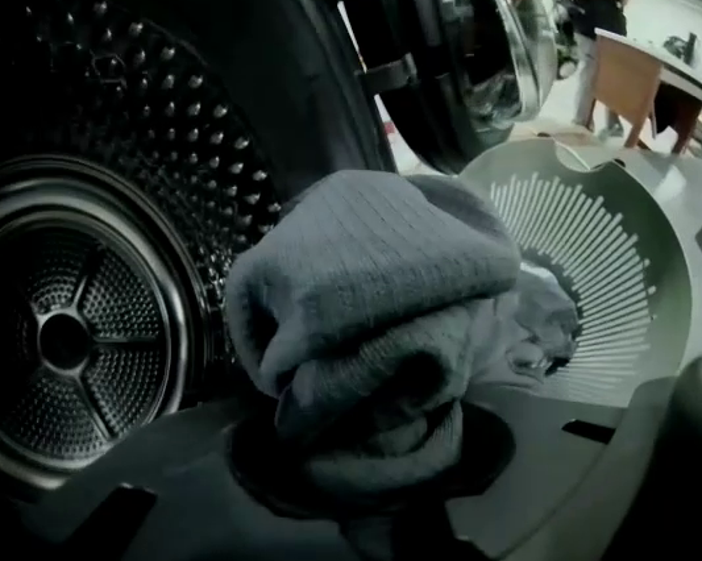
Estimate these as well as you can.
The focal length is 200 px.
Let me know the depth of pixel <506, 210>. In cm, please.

approximately 28.5 centimeters

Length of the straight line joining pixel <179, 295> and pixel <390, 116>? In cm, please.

approximately 46.2 centimeters

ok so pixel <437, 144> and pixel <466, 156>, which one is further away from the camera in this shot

pixel <466, 156>

